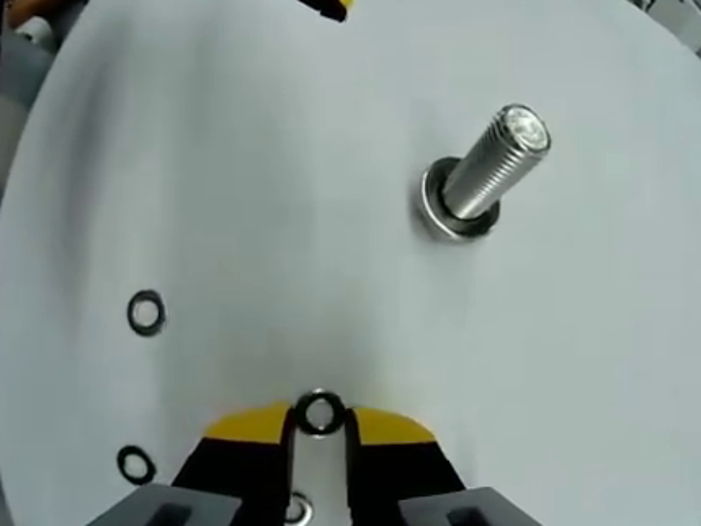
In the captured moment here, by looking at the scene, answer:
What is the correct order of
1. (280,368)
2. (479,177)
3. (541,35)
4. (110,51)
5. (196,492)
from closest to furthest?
(196,492) < (479,177) < (280,368) < (110,51) < (541,35)

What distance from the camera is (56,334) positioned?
4.42 inches

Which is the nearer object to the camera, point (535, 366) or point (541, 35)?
point (535, 366)

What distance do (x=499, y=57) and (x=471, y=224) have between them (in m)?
0.139

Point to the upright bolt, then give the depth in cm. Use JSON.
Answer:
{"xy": [484, 169], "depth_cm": 9.9}

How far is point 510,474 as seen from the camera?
123 mm

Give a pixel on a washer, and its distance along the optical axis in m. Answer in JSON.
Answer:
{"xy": [321, 415], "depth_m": 0.121}

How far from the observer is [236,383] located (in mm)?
120

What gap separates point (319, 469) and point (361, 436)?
47 millimetres

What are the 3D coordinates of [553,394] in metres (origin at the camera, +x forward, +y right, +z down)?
(0.134, 0.097, 0.061)

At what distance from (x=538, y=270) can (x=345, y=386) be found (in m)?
0.103

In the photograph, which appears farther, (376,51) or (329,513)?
(376,51)

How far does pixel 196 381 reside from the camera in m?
0.118

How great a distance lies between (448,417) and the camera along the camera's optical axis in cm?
12.7

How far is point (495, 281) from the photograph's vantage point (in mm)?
143

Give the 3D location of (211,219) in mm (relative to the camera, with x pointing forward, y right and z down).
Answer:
(134, -57, -18)

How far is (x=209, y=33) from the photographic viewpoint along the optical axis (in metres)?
0.162

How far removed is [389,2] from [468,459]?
264 mm

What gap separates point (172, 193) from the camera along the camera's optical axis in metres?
0.135
